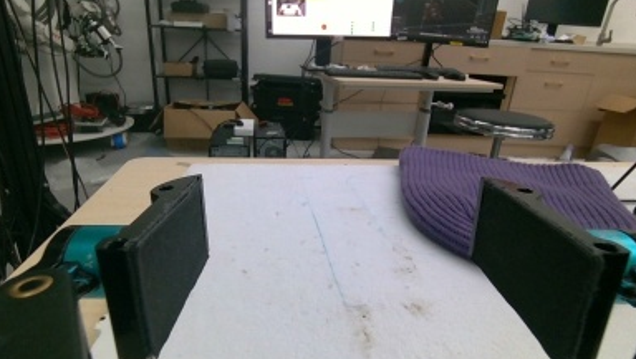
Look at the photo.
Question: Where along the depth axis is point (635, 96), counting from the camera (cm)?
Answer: 274.3 centimetres.

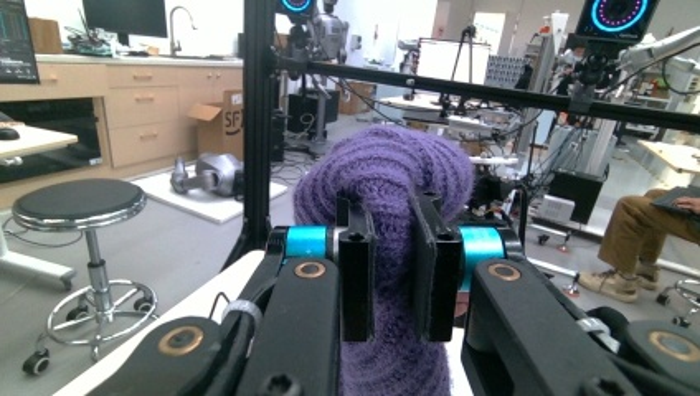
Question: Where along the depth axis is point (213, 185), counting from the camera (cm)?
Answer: 232.8 centimetres.

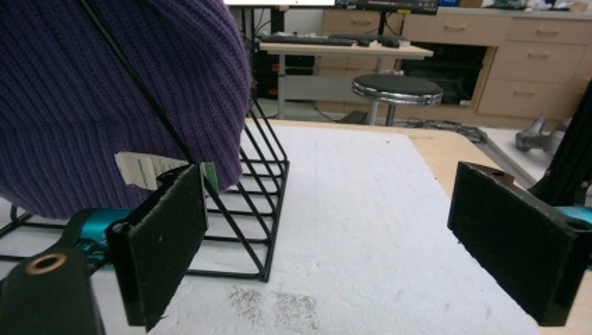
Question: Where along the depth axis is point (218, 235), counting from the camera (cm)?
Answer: 22.2 centimetres.

